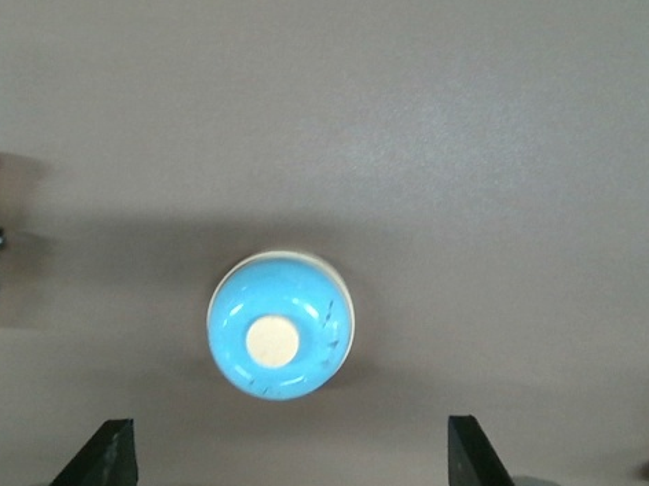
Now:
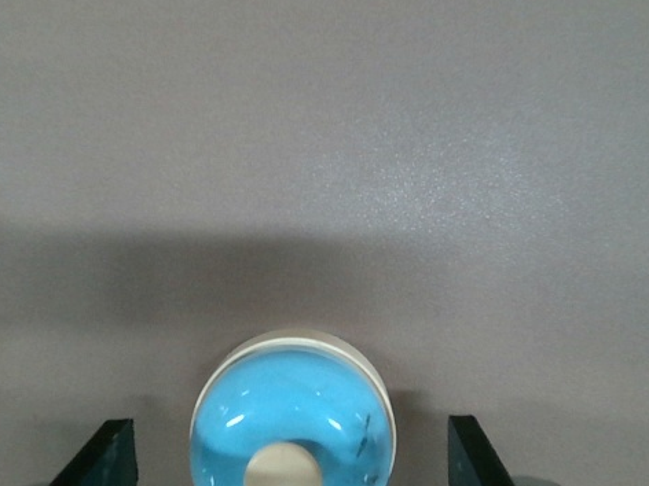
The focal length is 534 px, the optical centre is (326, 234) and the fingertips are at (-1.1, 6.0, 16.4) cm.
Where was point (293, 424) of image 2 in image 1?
[278, 305]
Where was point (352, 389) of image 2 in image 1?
[322, 286]
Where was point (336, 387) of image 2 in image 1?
[309, 283]
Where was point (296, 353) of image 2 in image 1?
[281, 262]
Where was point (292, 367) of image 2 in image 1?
[279, 268]
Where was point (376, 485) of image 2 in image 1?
[337, 347]
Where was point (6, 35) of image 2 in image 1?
[61, 29]
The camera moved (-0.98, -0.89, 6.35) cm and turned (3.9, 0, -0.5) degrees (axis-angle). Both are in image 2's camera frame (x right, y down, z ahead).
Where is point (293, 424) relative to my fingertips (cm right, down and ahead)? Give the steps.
Same point in image 1: (278, 305)
Lens distortion: small
Corrected for the turn = (278, 305) rotated by (-3.9, 0, 0.5) degrees = (277, 342)
Parallax in y = 342 - 424 = -82 px
Pixels from centre = 342 - 234 = 108 px
Depth = (focal length · move down - pixels from centre · move ahead) / parallax = (534 · (-0.89) - 108 · 6.35) / (-82) = (-475.26 - 685.8) / (-82) = -1161.06 / (-82) = 14.2 cm
Right of the camera = (x - centre x) · depth / focal length = (293 - 326) · 14.2 / 534 = -0.9 cm
Down from the camera = (y - centre y) · depth / focal length = (424 - 234) · 14.2 / 534 = 5.1 cm
Offset = (right, down, depth) - fingertips = (-0.9, 5.1, 14.2) - (-1.1, 6.0, 16.4) = (0.2, -0.9, -2.2) cm
Between the fingers? maybe
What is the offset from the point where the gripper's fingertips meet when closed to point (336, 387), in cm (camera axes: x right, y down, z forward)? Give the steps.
Same point in image 1: (309, 283)
Lens distortion: small
Corrected for the turn = (309, 283) rotated by (-3.9, 0, 0.5) degrees = (308, 320)
Parallax in y = 320 - 387 = -67 px
Pixels from centre = 320 - 234 = 86 px
Depth = (focal length · move down - pixels from centre · move ahead) / parallax = (534 · (-0.89) - 86 · 6.35) / (-67) = (-475.26 - 546.1) / (-67) = -1021.36 / (-67) = 15.2 cm
Right of the camera = (x - centre x) · depth / focal length = (336 - 326) · 15.2 / 534 = 0.3 cm
Down from the camera = (y - centre y) · depth / focal length = (387 - 234) · 15.2 / 534 = 4.4 cm
Offset = (right, down, depth) - fingertips = (0.3, 4.4, 15.2) - (-1.1, 6.0, 16.4) = (1.4, -1.6, -1.2) cm
Between the fingers? maybe
